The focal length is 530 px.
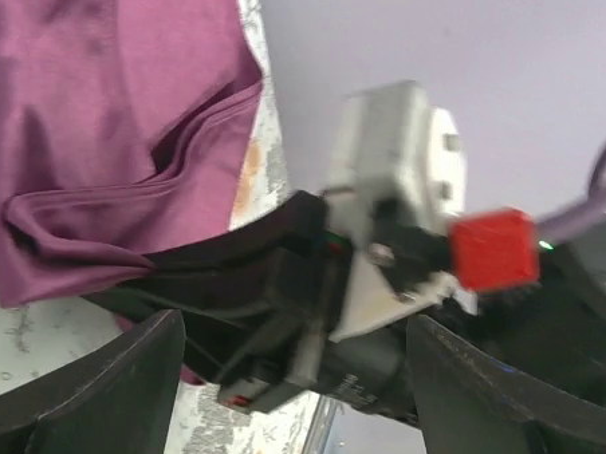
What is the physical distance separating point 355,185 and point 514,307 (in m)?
0.093

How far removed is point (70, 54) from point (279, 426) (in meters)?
0.410

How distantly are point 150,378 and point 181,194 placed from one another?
8.59 inches

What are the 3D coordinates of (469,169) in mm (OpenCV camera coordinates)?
(164, -56, 522)

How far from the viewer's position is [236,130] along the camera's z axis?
395 mm

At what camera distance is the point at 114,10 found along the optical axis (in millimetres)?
273

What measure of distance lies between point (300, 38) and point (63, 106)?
0.320 meters

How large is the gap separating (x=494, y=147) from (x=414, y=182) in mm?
406

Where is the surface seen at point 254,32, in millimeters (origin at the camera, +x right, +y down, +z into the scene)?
(-41, -164, 454)

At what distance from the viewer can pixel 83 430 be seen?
81 millimetres

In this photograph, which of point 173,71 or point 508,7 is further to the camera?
point 508,7

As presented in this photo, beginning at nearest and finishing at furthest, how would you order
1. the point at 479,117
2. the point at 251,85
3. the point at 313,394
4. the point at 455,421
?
the point at 455,421, the point at 251,85, the point at 479,117, the point at 313,394

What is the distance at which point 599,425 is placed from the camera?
69 millimetres

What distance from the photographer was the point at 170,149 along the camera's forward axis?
0.324 metres

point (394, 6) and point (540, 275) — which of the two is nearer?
point (540, 275)

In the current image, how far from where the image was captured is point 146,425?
0.370 ft

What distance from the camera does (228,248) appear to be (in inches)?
8.28

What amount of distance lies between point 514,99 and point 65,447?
0.490 meters

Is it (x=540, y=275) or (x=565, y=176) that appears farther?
(x=565, y=176)

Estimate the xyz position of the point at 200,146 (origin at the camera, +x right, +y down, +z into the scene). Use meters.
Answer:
(-0.068, -0.053, 0.352)

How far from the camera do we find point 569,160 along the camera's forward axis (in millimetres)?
493

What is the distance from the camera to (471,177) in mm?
525

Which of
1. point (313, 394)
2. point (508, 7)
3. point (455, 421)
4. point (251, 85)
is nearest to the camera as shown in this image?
point (455, 421)
